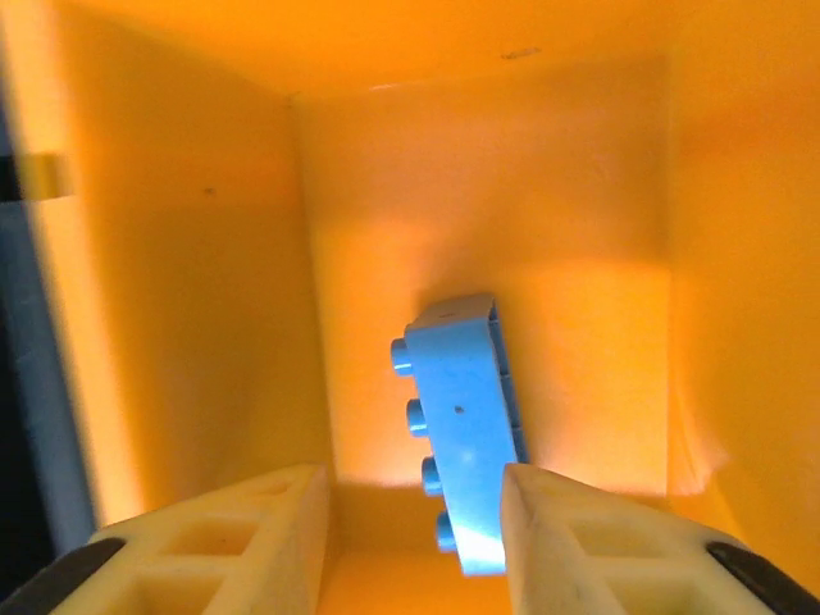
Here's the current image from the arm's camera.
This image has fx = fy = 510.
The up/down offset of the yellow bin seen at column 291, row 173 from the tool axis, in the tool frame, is 4.4 cm up.
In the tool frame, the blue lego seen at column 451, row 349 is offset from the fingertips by 0.8 cm to the right, 1.4 cm up and 2.7 cm forward.
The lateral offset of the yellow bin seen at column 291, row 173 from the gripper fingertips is 3.3 cm to the left.
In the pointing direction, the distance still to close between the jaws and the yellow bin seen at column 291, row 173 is 6.7 cm.
